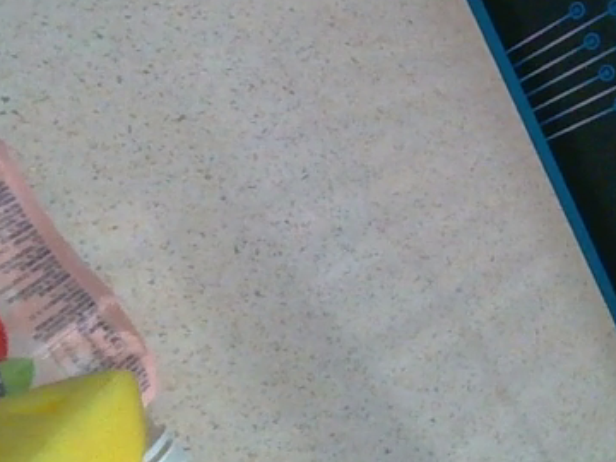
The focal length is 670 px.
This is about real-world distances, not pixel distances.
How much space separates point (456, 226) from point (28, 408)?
1.729 ft

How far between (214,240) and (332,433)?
149 mm

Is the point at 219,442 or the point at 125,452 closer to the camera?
the point at 125,452

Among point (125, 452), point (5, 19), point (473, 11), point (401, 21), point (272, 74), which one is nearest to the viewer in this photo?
point (125, 452)

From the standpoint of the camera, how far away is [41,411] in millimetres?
83

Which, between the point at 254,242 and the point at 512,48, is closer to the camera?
the point at 254,242

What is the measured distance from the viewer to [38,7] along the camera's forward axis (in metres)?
0.421

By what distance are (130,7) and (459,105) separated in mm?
329

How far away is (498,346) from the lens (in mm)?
571

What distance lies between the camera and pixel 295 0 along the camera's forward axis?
0.552m

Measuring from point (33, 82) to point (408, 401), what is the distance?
33.2 cm

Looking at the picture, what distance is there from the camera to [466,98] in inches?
25.65

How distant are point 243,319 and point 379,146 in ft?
0.656

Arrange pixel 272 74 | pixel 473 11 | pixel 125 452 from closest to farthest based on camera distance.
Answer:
1. pixel 125 452
2. pixel 272 74
3. pixel 473 11

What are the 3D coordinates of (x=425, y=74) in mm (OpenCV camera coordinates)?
(113, -151, 624)

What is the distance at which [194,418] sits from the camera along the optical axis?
406 millimetres

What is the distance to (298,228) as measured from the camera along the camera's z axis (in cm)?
48.7

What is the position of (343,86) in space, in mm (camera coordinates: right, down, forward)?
(30, -122, 554)

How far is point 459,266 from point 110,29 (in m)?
0.334

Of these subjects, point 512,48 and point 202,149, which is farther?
point 512,48

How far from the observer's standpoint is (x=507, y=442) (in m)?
0.544

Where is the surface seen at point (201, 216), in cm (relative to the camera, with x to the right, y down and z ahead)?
(-6.9, -1.0, 44.5)

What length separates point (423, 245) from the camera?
0.555 m
